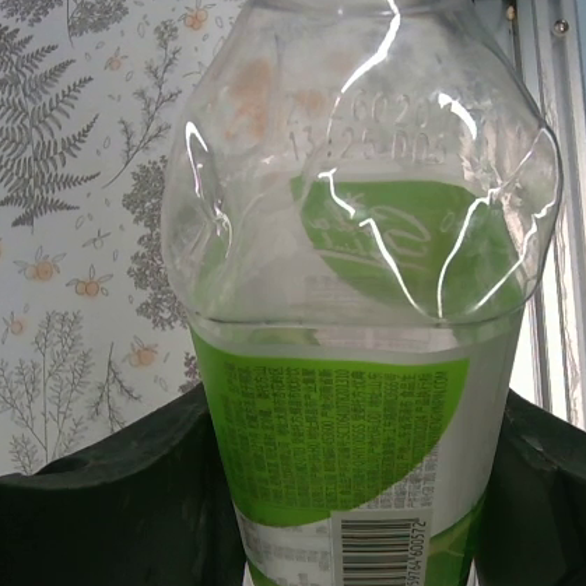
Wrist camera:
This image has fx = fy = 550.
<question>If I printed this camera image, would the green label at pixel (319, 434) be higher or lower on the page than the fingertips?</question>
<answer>lower</answer>
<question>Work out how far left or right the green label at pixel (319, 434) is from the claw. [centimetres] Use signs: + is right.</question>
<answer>-0.6</answer>
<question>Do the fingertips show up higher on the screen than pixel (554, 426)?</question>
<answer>yes</answer>
